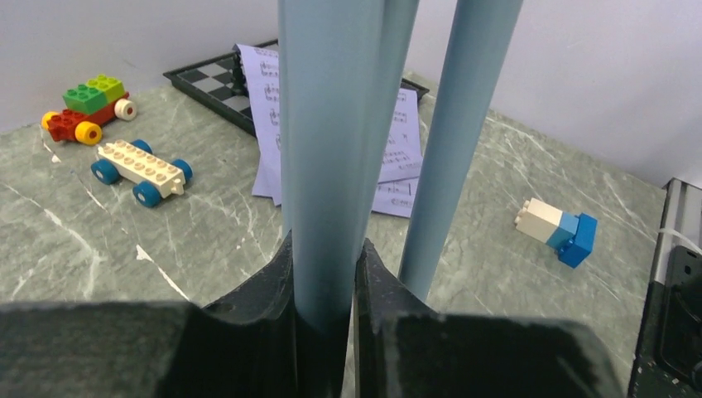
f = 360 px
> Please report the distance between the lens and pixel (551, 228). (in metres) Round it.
0.42m
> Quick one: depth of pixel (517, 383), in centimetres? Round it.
3cm
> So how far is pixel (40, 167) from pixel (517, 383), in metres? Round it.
0.54m
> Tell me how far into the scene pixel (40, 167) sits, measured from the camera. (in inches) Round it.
16in
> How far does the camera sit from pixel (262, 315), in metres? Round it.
0.07m
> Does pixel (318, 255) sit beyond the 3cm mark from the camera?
Yes
